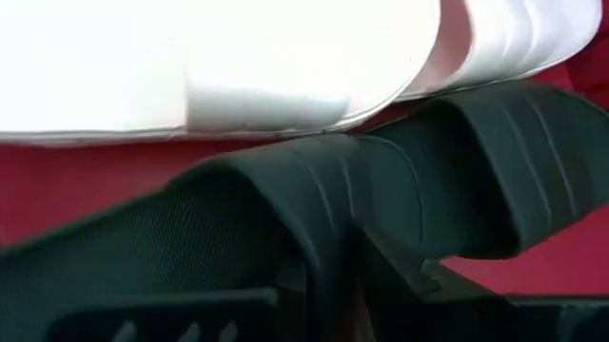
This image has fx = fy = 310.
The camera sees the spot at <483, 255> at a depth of 14.7 cm.
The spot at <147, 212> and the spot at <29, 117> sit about 7.8 cm from each other.
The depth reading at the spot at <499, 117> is 13.5 cm.
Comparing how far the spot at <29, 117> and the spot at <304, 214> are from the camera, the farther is the spot at <29, 117>.
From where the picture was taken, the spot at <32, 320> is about 9.1 cm away.
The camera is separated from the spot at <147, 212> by 10.1 cm.
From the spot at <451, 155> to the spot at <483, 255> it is 5.1 cm.
